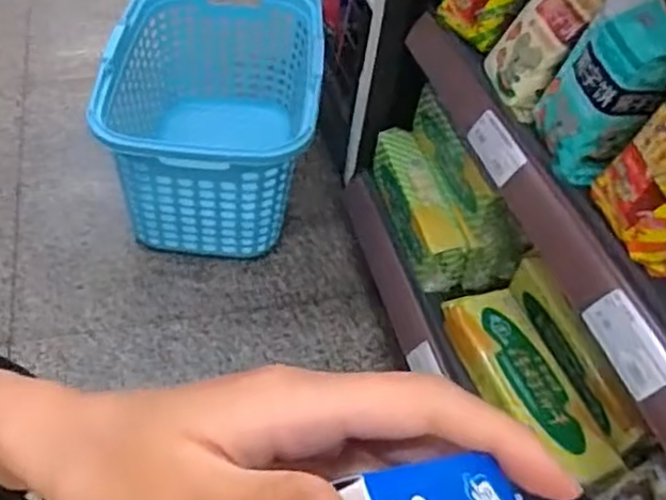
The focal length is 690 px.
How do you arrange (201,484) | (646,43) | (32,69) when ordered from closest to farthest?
(201,484) → (646,43) → (32,69)

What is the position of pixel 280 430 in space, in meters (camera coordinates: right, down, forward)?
(-0.015, 0.044, 0.180)

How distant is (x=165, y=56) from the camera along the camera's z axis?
113.1 centimetres

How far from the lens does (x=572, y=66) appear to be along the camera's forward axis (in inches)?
24.52

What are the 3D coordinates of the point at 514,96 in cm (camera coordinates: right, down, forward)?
(16.6, -14.9, 68.4)

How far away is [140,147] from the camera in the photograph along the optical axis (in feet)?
2.770

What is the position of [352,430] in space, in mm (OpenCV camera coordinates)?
(3, 44, 184)

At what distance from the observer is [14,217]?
3.486ft

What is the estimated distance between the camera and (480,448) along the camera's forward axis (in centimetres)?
19.5

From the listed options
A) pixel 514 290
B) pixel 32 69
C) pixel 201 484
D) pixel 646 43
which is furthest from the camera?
pixel 32 69

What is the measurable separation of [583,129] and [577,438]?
0.320 metres

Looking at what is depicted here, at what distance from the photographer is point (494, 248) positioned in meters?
0.869

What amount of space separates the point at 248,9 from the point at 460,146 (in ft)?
1.591

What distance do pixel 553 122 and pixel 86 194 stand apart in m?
0.771

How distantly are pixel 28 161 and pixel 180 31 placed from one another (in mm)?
361

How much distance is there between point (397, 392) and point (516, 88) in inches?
21.68

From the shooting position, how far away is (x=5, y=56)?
4.437 ft

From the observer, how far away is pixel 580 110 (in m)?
0.619

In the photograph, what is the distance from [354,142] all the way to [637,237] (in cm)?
48.3

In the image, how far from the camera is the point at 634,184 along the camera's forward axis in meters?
0.591

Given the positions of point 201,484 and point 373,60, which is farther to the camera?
point 373,60
